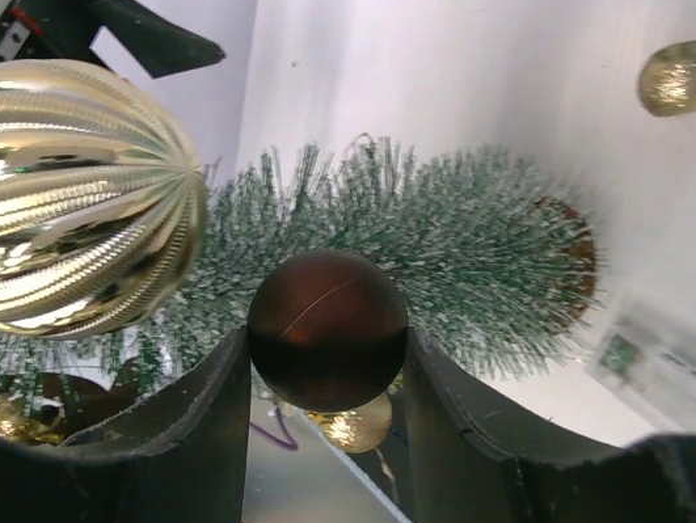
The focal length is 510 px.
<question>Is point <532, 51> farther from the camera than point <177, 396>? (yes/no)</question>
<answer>Yes</answer>
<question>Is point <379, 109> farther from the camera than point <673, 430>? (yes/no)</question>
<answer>Yes</answer>
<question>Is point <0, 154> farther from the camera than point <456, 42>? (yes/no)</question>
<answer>No</answer>
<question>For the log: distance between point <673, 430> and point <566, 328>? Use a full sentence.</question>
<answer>The real-world distance between point <673, 430> and point <566, 328> is approximately 7.9 cm.</answer>
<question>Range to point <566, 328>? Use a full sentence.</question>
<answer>From the lens, point <566, 328> is about 32.3 cm away.</answer>
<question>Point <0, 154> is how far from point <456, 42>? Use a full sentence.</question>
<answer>Measured in 3D, the distance from point <456, 42> to point <0, 154> is 38.1 cm.</answer>
